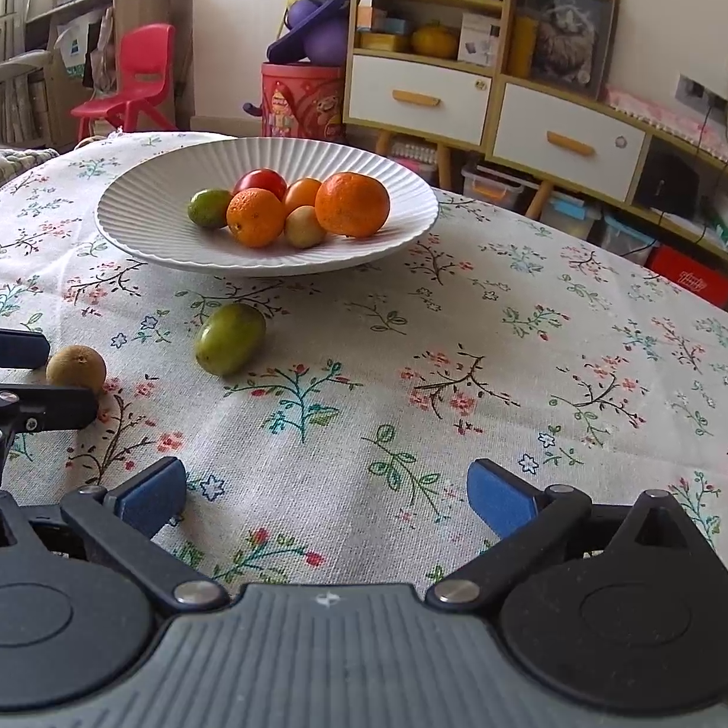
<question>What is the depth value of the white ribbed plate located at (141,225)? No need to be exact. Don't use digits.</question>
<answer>nine inches</answer>
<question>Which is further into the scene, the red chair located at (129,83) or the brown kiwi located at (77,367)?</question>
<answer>the red chair</answer>
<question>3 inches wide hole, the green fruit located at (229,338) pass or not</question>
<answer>yes</answer>
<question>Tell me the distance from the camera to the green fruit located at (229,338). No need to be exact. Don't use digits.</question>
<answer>seven inches</answer>
